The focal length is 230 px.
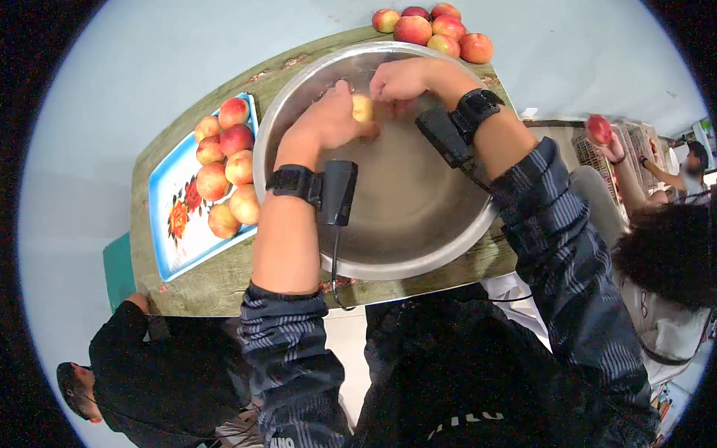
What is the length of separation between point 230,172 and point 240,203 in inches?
2.76

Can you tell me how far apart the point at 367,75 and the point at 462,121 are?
19.6 centimetres

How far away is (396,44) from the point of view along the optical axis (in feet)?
0.868

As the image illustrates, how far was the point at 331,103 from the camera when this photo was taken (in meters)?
0.289

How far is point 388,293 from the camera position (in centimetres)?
35.4

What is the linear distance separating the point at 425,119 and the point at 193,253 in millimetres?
533

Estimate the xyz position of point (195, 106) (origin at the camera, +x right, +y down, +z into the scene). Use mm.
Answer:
(-488, -353, 496)

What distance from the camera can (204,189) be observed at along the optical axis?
0.369m

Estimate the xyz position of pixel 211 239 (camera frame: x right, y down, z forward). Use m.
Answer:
(-0.316, 0.029, 0.426)

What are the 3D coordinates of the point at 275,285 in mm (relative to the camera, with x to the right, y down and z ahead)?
(-85, 61, 218)

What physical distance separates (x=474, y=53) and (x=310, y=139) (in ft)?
1.238

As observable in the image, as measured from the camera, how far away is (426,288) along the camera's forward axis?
0.343m

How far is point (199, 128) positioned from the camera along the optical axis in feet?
1.307

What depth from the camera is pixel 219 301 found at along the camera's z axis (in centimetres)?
41.3

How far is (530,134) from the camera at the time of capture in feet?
0.583

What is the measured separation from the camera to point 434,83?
0.232m
